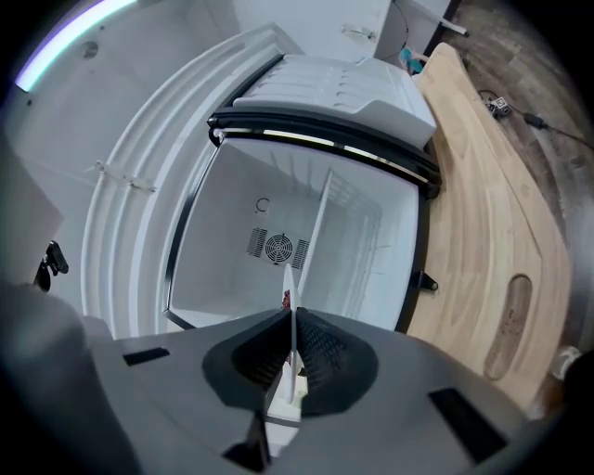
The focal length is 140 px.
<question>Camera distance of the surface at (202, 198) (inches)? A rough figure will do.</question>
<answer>10in from the camera.</answer>
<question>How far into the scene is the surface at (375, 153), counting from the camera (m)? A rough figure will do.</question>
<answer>I'd estimate 0.20m.</answer>
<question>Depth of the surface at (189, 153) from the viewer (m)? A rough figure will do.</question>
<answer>About 0.85m from the camera.</answer>
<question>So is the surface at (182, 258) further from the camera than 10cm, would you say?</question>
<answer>Yes</answer>
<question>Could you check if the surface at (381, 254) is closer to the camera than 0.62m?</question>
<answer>Yes</answer>
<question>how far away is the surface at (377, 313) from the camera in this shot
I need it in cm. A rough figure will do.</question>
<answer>25cm or so.</answer>
